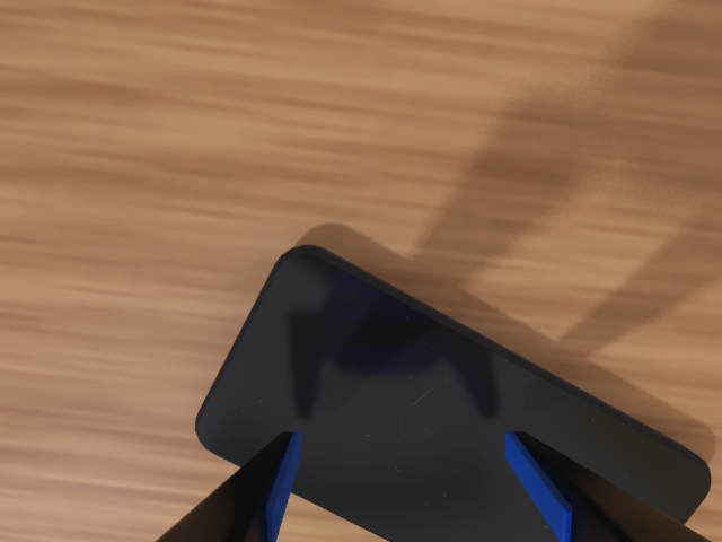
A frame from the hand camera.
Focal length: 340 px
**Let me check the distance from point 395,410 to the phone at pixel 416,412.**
0.6 cm

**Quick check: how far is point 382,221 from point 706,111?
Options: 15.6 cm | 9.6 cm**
9.6 cm

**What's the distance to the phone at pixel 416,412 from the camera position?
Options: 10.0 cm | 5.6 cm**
10.0 cm

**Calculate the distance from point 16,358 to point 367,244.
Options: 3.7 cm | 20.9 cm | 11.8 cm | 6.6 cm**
11.8 cm

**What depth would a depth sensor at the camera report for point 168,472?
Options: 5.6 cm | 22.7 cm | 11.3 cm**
11.3 cm

